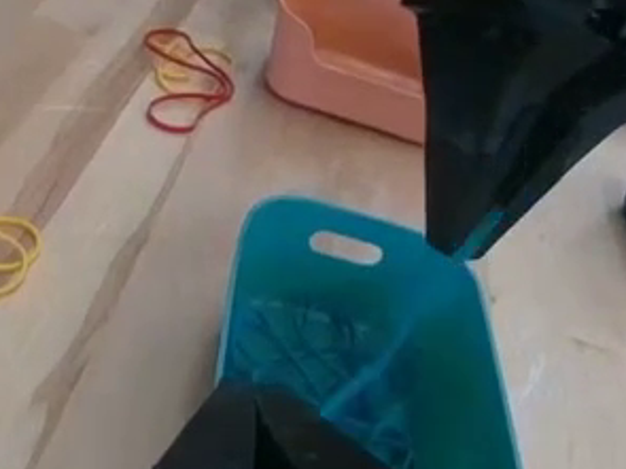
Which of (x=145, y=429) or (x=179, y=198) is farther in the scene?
(x=179, y=198)

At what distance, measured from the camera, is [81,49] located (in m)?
0.444

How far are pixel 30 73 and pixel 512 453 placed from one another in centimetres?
33.6

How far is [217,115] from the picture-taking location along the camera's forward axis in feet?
1.453

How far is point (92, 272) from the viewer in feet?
1.017

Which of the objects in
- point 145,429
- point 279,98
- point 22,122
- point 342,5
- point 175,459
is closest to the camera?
point 175,459

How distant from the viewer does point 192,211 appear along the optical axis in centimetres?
36.7

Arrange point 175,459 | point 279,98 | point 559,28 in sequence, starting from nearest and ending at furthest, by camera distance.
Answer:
1. point 175,459
2. point 559,28
3. point 279,98

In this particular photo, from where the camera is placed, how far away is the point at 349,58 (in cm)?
54.0

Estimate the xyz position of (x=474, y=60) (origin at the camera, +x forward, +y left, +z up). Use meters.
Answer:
(0.217, -0.045, 0.050)

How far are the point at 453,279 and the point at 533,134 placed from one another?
103mm

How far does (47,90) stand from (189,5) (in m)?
0.181

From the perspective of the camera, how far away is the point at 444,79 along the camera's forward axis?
0.226 meters

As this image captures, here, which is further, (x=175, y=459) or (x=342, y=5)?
(x=342, y=5)

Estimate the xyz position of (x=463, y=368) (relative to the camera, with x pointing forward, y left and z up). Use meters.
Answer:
(0.291, -0.060, -0.055)

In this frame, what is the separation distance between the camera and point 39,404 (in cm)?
25.1

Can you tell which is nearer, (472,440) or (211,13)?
(472,440)

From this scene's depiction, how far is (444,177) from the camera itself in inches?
9.05

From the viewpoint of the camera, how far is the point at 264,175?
0.415 meters

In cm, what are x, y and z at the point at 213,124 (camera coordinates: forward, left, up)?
(43.3, 6.3, 6.9)

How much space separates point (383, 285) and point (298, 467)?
0.255 m

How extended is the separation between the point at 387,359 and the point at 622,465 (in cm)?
12.3

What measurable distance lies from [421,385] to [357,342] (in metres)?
0.035
